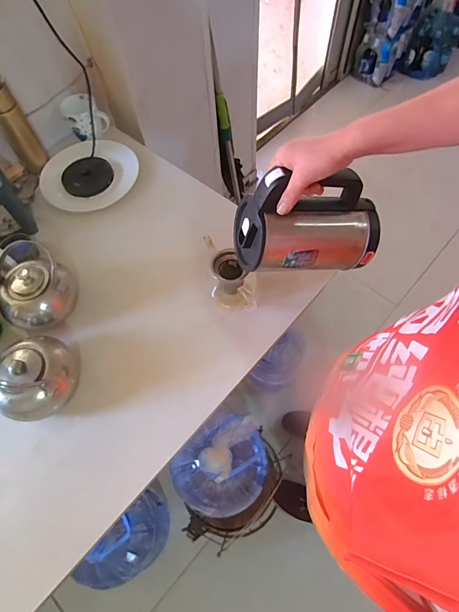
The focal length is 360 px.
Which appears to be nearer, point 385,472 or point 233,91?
point 385,472

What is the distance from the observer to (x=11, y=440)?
833mm

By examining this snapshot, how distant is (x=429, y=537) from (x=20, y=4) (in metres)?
1.072

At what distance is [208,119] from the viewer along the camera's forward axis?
4.002ft

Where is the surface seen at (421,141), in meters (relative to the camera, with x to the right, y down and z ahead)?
(0.223, -0.191, 0.419)

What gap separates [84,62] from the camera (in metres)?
0.904

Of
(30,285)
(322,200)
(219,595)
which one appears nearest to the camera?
(322,200)

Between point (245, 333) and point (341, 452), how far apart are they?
0.335 metres

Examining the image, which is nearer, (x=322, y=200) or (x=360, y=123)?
(x=360, y=123)

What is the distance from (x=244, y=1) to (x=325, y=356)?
127.5 cm

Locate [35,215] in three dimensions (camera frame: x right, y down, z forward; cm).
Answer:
(-46.1, -21.4, 86.0)

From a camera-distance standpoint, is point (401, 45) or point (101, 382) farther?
point (401, 45)

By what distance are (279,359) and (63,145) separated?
0.859 meters

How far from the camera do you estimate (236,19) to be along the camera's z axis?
1248mm

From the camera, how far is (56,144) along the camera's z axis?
946mm

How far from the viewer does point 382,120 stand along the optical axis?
0.419 m

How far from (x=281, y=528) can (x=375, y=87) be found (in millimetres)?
2501

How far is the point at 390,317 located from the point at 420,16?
1826mm

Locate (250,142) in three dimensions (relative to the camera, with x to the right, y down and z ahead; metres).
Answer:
(0.100, -0.775, 1.721)

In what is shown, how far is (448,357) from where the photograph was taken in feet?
0.854

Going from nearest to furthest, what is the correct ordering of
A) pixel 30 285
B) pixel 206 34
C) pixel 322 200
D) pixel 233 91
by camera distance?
pixel 322 200 → pixel 30 285 → pixel 206 34 → pixel 233 91

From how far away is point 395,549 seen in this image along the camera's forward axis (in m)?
0.219

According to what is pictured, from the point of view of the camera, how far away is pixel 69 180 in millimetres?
874
